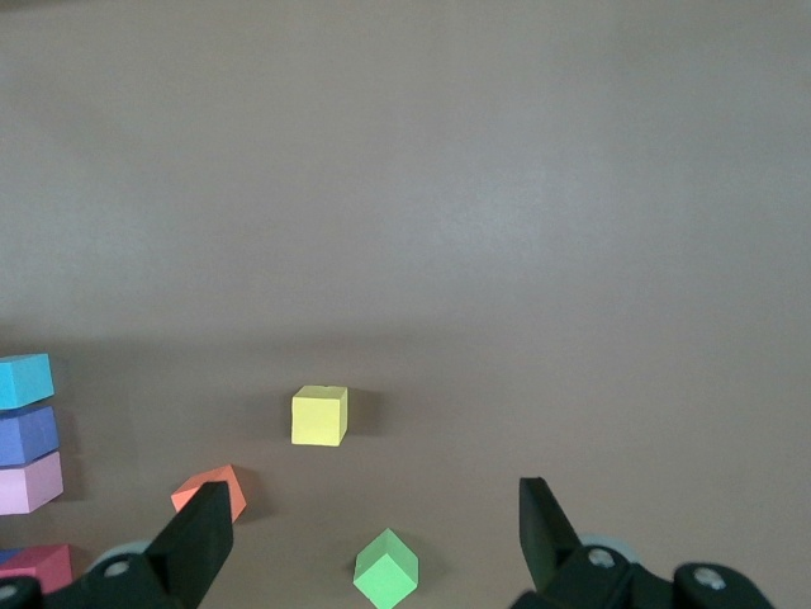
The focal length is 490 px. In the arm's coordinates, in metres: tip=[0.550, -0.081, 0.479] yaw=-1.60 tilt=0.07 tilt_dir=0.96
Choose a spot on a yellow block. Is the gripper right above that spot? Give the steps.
Yellow block: at (319, 406)
Spot straight below the gripper: (418, 323)
Gap right in the picture ≈ -0.118 m
Gap up in the picture ≈ -0.093 m
Picture right, in the arm's axes = (cos(yaw), sin(yaw)) = (cos(-1.60), sin(-1.60)) = (-0.029, -1.000)
Picture up, in the arm's axes = (-sin(yaw), cos(yaw)) = (1.000, -0.029)
Move = gap right × picture right + gap up × picture up = -0.118 × (-0.029, -1.000) + (-0.093) × (1.000, -0.029) = (-0.090, 0.121) m
Target = tip + move = (0.550, -0.081) + (-0.090, 0.121) = (0.460, 0.040) m
Length of the move = √((-0.090)² + 0.121²) = 0.151 m
Lined up (within 0.02 m)? 0.151 ≥ 0.02, so no
